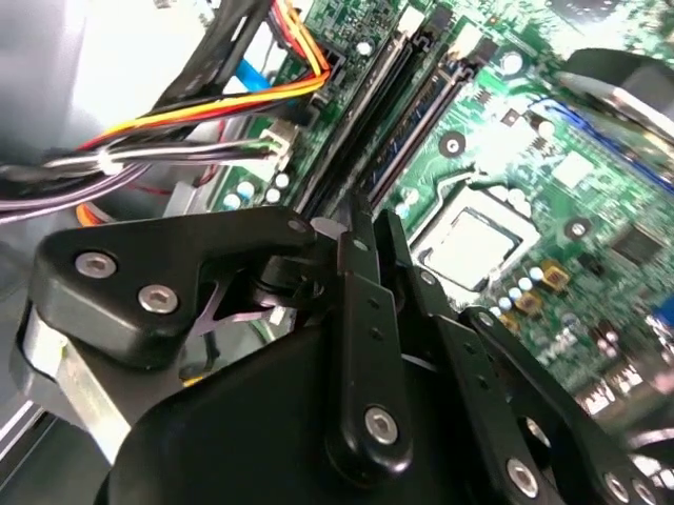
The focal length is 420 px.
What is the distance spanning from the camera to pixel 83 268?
0.07 m

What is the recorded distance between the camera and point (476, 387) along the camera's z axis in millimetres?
83

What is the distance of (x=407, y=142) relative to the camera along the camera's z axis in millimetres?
182

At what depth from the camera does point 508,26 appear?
0.523ft

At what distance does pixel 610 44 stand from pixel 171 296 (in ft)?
0.60

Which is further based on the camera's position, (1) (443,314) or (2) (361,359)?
(1) (443,314)

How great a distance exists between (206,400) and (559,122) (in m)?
0.18

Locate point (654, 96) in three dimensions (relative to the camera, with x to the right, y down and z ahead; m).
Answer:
(0.081, -0.039, 0.105)

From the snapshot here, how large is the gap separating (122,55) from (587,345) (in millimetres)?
285

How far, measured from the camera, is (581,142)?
17.9cm

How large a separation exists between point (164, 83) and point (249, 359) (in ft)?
0.56

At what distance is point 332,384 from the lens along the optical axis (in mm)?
73

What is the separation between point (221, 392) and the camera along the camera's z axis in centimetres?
6.5

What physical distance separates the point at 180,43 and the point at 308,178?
0.280 ft

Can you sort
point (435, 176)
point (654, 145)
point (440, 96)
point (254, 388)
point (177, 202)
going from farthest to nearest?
1. point (177, 202)
2. point (435, 176)
3. point (440, 96)
4. point (654, 145)
5. point (254, 388)

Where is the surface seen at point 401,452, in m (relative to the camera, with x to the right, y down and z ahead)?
(0.010, 0.031, 0.062)

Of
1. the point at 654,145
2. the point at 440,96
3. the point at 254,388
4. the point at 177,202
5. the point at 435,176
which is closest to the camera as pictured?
the point at 254,388

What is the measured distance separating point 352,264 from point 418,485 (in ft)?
0.19

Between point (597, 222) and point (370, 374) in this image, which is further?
point (597, 222)

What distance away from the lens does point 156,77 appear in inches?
7.74

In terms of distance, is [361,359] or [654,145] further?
[654,145]

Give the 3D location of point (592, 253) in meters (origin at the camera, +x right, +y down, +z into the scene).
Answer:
(0.127, 0.002, 0.205)

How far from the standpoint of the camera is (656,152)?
118mm
